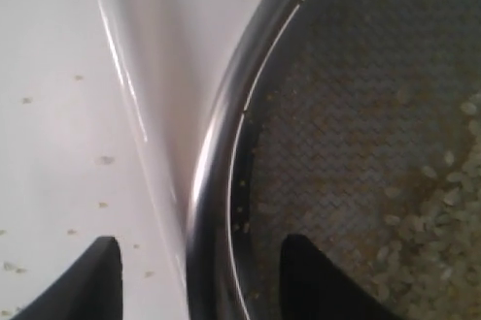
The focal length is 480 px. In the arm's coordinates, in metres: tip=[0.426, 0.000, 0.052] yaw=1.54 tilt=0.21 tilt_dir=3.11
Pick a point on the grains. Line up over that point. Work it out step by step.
Grains: pixel (462, 224)
Where the gripper would land: (198, 247)
Gap right in the image ~ 0.075 m
Gap up in the image ~ 0.006 m
Image right, in the arm's axes = (cos(yaw), sin(yaw)) = (cos(1.54), sin(1.54)) = (0.031, 1.000)
Image up, in the arm's axes = (-sin(yaw), cos(yaw)) = (-1.000, 0.031)
Move = gap right * image right + gap up * image up = 0.075 * (0.031, 1.000) + 0.006 * (-1.000, 0.031) = (-0.004, 0.075) m
Goal = tip + move = (0.426, 0.000) + (-0.004, 0.075) = (0.422, 0.075) m
Distance to move = sqrt((-0.004)**2 + 0.075**2) = 0.075 m
Lined up before the move (within 0.02 m)? 0.075 >= 0.02, so no
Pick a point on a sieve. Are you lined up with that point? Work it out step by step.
Sieve: pixel (219, 183)
Where the gripper would land: (198, 247)
Gap right in the image ~ 0.005 m
Gap up in the image ~ 0.018 m
Image right, in the arm's axes = (cos(yaw), sin(yaw)) = (cos(1.54), sin(1.54)) = (0.031, 1.000)
Image up, in the arm's axes = (-sin(yaw), cos(yaw)) = (-1.000, 0.031)
Move = gap right * image right + gap up * image up = 0.005 * (0.031, 1.000) + 0.018 * (-1.000, 0.031) = (-0.018, 0.006) m
Goal = tip + move = (0.426, 0.000) + (-0.018, 0.006) = (0.408, 0.006) m
Distance to move = sqrt((-0.018)**2 + 0.006**2) = 0.019 m
Lined up (within 0.02 m)? 0.019 < 0.02, so yes
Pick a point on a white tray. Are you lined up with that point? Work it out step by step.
White tray: pixel (141, 39)
Where the gripper would land: (198, 247)
Gap right in the image ~ -0.018 m
Gap up in the image ~ 0.059 m
Image right, in the arm's axes = (cos(yaw), sin(yaw)) = (cos(1.54), sin(1.54)) = (0.031, 1.000)
Image up, in the arm's axes = (-sin(yaw), cos(yaw)) = (-1.000, 0.031)
Move = gap right * image right + gap up * image up = -0.018 * (0.031, 1.000) + 0.059 * (-1.000, 0.031) = (-0.060, -0.016) m
Goal = tip + move = (0.426, 0.000) + (-0.060, -0.016) = (0.366, -0.016) m
Distance to move = sqrt((-0.060)**2 + (-0.016)**2) = 0.062 m
Lined up (within 0.02 m)? 0.062 >= 0.02, so no
